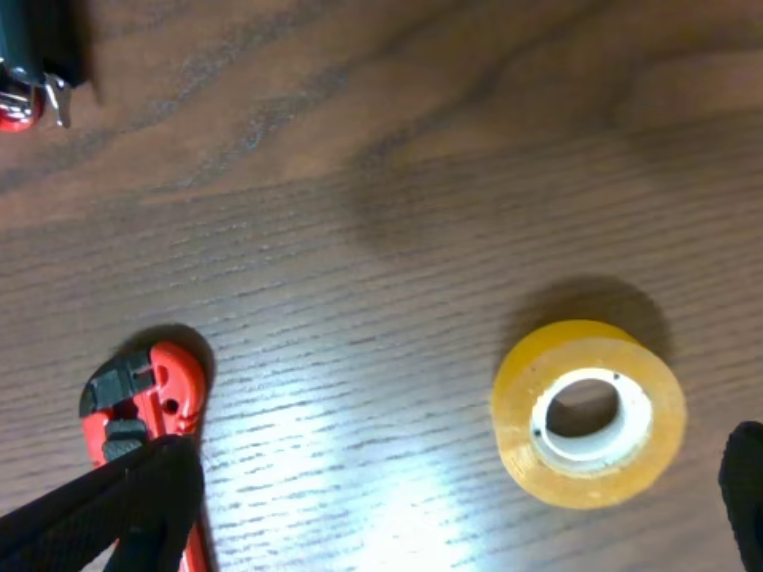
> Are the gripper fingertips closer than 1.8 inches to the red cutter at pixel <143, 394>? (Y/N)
N
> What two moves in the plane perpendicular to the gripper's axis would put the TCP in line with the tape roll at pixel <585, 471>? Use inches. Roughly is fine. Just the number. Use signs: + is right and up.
(2, -2)
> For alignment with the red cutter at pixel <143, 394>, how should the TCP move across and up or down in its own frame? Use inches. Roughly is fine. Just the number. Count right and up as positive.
(-4, -1)
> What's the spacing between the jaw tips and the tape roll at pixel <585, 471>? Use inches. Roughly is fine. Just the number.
3
